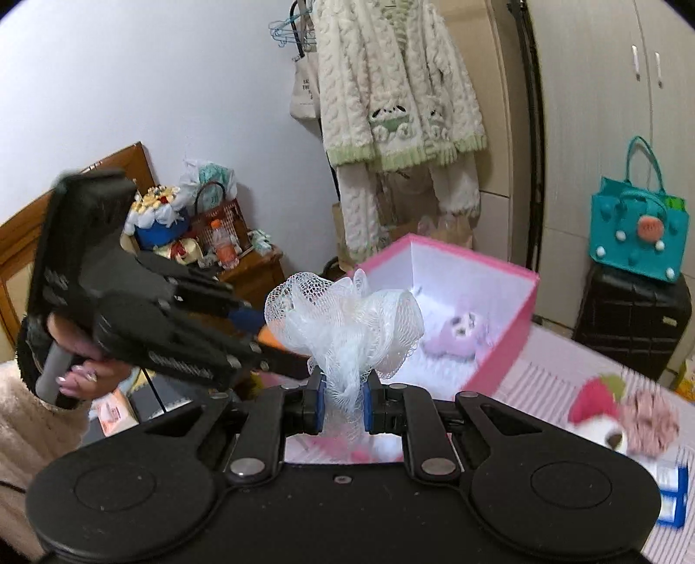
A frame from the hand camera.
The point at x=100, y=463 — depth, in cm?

Around 4.6cm

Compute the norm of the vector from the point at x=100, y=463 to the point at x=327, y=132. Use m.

Around 0.883m

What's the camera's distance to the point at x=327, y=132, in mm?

Around 784mm

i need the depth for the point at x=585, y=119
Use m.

Around 0.602m

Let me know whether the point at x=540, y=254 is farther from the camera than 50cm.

Yes

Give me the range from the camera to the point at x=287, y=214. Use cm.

Around 145.2cm

